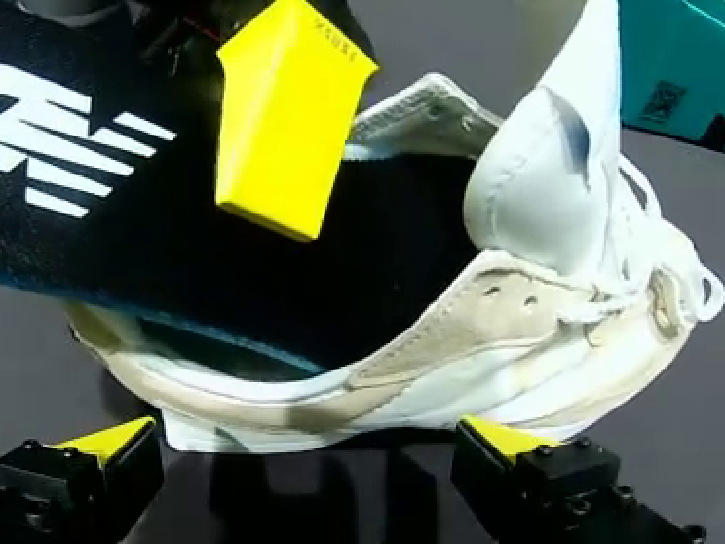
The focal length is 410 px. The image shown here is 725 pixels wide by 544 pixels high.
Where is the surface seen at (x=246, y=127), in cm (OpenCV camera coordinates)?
(-2.0, -2.6, 6.9)

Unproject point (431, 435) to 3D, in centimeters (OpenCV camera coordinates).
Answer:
(3.3, 7.4, 17.7)

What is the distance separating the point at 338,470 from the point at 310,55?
0.524 feet

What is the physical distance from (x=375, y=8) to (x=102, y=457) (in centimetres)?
43.1

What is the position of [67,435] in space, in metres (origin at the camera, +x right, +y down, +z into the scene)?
(-0.146, 0.084, 0.158)

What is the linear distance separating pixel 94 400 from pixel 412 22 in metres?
0.405

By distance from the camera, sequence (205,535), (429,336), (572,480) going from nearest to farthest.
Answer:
(572,480), (429,336), (205,535)

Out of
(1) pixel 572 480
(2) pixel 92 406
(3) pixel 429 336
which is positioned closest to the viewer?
(1) pixel 572 480

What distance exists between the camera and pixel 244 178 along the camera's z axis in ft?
0.227

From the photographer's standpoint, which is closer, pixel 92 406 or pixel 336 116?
pixel 336 116

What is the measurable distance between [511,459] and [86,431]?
189 mm

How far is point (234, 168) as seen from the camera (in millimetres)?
68

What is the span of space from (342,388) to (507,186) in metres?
0.061

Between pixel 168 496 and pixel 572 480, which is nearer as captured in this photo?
pixel 572 480

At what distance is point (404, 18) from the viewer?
13.94 inches

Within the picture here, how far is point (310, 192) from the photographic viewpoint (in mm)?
79

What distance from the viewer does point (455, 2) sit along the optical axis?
387 mm

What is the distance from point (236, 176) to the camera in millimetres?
68

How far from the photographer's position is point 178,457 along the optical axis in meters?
0.162

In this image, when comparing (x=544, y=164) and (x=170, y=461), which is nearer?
(x=544, y=164)

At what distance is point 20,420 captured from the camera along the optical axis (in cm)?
15.6

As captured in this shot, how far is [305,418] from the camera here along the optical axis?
10.5cm

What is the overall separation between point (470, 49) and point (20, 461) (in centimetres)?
40.7
